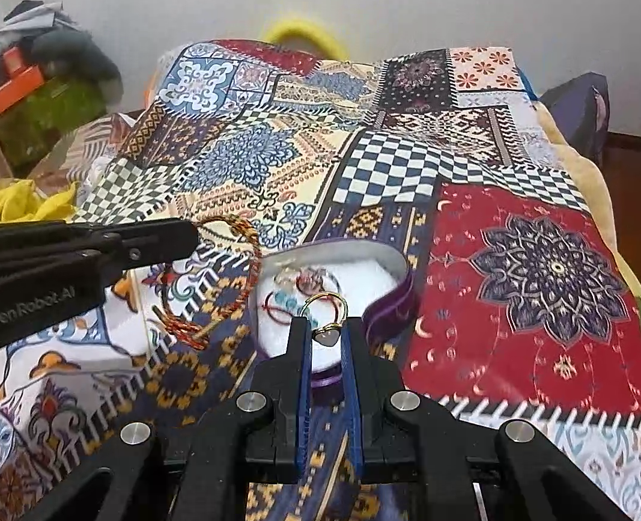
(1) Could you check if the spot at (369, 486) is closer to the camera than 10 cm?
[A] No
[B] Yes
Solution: A
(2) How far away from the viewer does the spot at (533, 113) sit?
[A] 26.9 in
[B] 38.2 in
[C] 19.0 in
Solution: C
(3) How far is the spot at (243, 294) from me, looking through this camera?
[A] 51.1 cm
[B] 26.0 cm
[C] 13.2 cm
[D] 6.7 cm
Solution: B
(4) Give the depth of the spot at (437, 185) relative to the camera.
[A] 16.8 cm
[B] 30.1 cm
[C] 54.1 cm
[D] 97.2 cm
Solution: B
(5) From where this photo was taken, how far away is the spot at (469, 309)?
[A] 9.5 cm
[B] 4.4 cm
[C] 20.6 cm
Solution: C
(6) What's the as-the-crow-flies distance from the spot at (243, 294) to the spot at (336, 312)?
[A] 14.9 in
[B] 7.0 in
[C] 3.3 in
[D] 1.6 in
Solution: C
